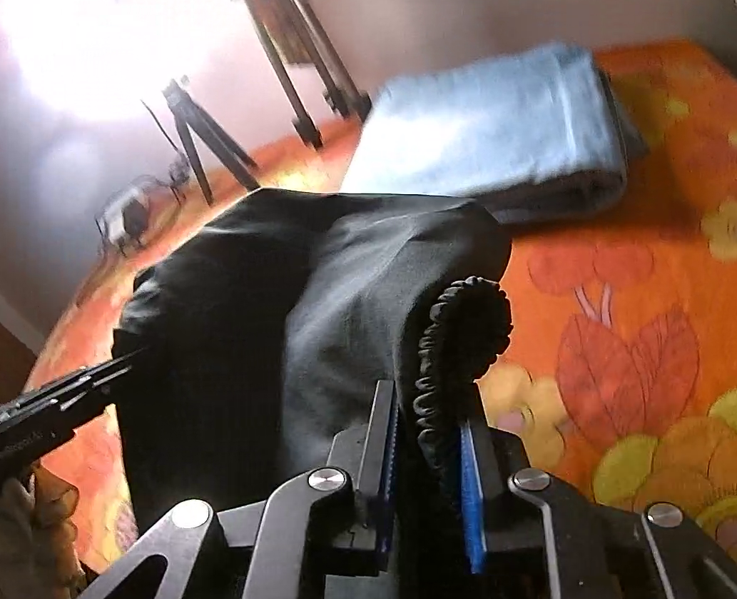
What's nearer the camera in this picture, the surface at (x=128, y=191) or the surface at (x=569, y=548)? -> the surface at (x=569, y=548)
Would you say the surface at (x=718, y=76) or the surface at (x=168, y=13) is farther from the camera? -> the surface at (x=168, y=13)
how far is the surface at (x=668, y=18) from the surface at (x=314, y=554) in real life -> 623 mm
